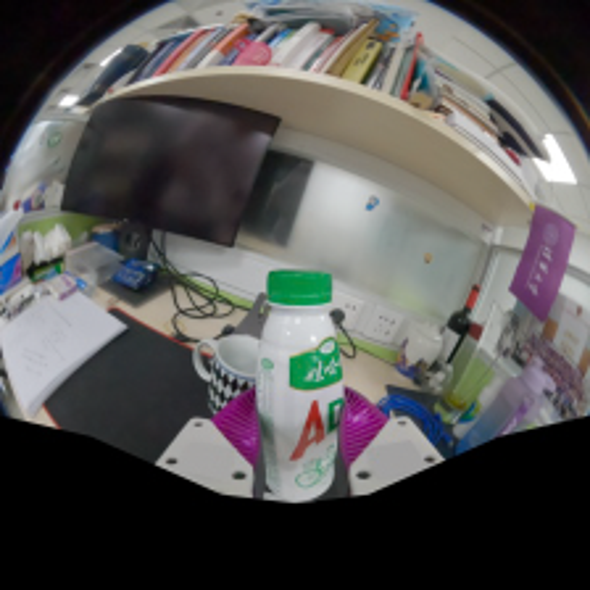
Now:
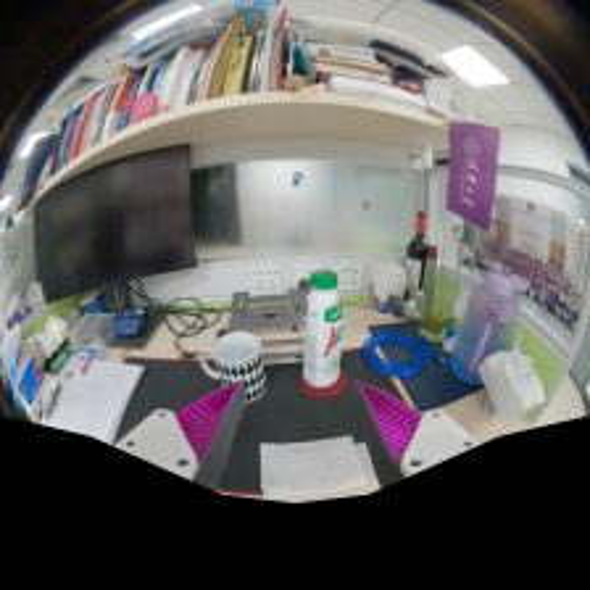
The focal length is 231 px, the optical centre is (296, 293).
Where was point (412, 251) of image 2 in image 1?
[454, 322]
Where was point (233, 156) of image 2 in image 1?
[316, 152]
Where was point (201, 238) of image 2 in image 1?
[248, 222]
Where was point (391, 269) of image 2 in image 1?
[431, 334]
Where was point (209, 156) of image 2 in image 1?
[293, 142]
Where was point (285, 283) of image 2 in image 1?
hidden
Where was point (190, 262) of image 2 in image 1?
[227, 241]
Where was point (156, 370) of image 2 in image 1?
[139, 336]
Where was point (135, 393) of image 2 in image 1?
[104, 350]
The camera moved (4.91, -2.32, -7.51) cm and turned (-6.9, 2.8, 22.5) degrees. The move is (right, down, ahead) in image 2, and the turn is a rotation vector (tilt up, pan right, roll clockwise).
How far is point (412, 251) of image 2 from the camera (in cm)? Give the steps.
In image 1: (454, 322)
Lens distortion: too large to triangulate
Estimated depth ~ 58.5 cm
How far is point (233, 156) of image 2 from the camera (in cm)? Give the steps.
In image 1: (316, 152)
Lens distortion: too large to triangulate
Estimated depth ~ 51.3 cm
